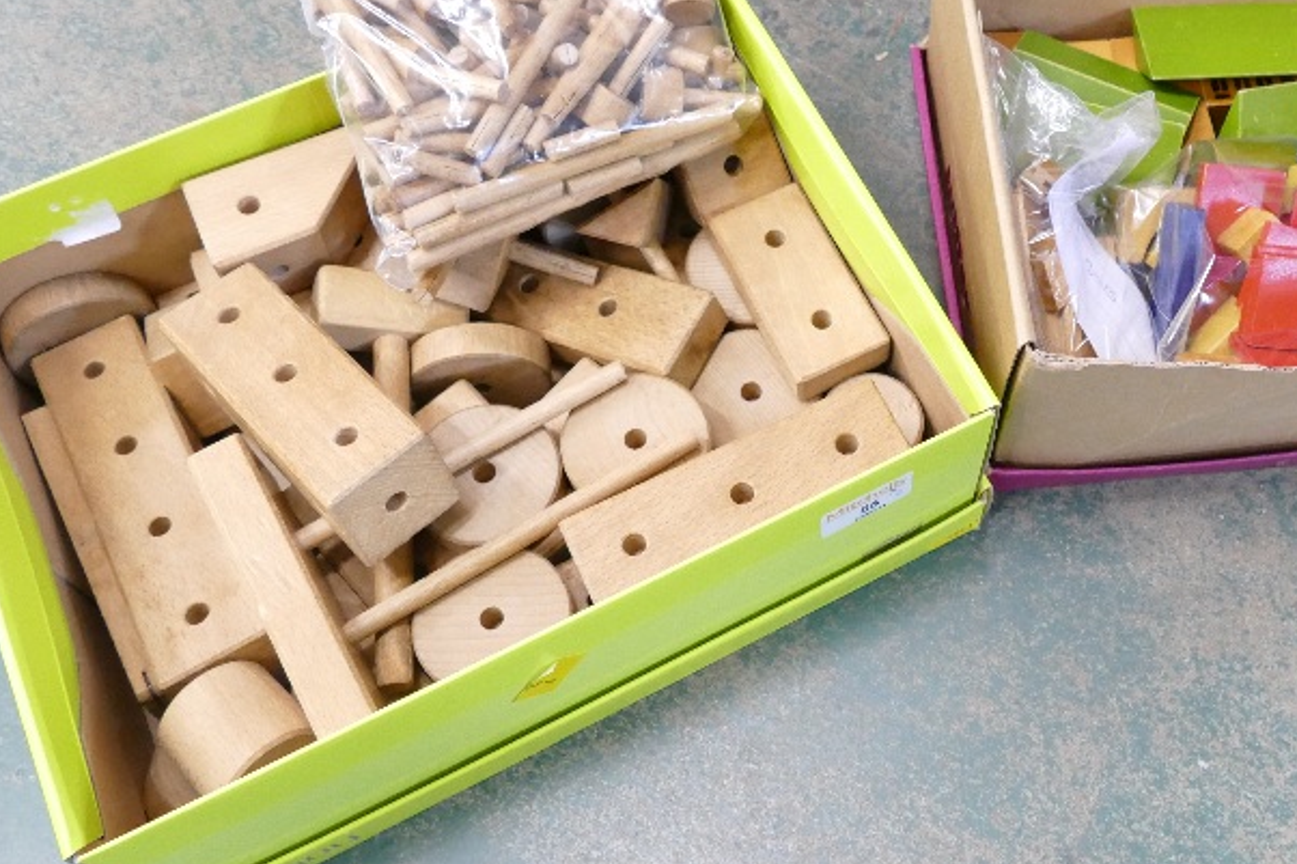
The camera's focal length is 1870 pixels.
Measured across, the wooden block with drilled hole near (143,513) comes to 1.8 inches.
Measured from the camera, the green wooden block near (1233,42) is 30.9 inches away.
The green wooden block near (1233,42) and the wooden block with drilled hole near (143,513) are 18.3 inches apart.
